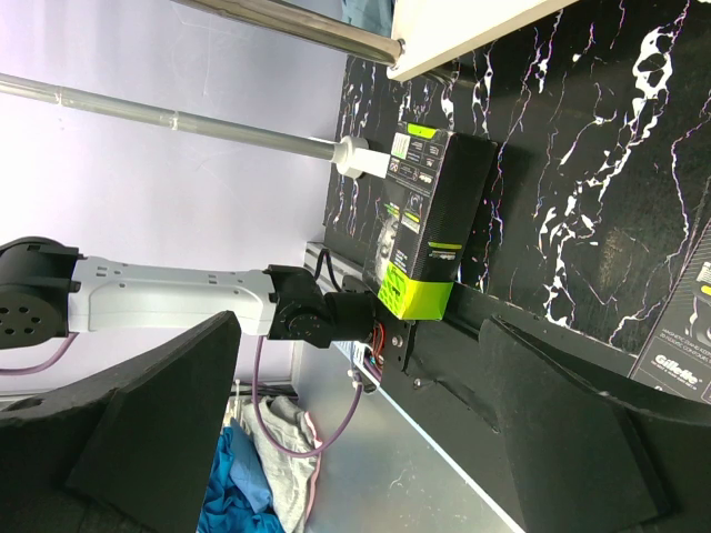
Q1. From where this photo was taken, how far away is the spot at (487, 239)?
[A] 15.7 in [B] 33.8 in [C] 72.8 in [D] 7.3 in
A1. [A]

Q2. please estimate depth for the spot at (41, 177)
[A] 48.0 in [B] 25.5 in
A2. [B]

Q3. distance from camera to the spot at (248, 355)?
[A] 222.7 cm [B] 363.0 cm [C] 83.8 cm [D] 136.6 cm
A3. [C]

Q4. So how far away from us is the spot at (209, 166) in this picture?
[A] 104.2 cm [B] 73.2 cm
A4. [B]

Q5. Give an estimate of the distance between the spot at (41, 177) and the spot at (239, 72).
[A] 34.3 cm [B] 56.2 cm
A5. [A]

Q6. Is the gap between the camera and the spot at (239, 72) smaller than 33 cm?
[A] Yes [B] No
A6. [B]

